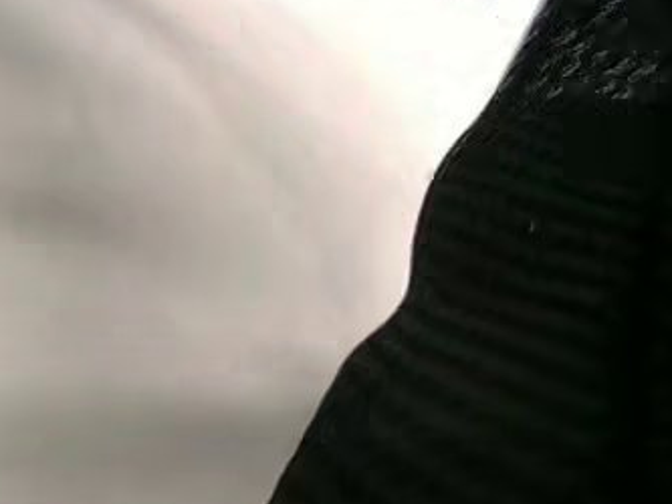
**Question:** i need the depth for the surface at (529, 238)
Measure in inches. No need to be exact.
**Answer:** Depth: 3 inches.

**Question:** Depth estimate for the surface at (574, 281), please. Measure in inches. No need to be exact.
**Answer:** That's 3 inches.

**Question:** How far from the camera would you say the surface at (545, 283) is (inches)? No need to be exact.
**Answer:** Around 3 inches.

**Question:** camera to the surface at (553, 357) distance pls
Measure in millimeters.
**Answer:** It's 66 millimeters away.

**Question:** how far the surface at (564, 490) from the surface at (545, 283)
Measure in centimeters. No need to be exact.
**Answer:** Around 2 centimeters.

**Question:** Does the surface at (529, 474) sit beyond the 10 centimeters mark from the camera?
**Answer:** no

